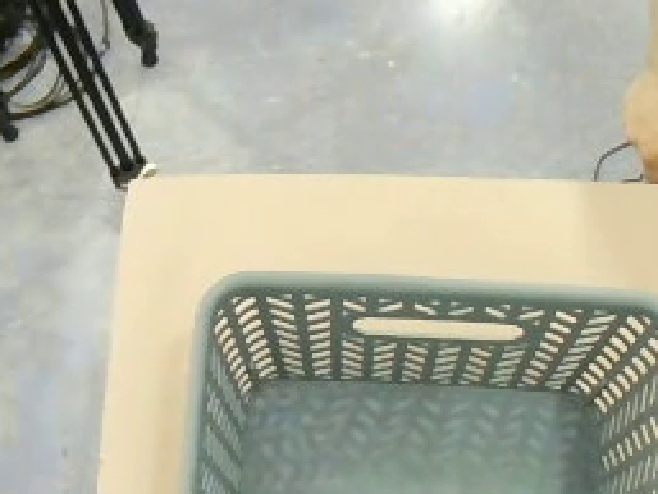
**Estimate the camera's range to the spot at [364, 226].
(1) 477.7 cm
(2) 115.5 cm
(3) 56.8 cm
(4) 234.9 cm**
3

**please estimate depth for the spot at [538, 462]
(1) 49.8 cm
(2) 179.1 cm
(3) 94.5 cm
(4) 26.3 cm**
1

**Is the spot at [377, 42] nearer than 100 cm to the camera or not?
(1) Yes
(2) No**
2

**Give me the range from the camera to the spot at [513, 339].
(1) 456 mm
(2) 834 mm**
1

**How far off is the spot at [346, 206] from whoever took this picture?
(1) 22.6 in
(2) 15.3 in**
1

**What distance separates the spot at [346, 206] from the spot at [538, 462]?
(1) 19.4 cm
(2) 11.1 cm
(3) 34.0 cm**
1

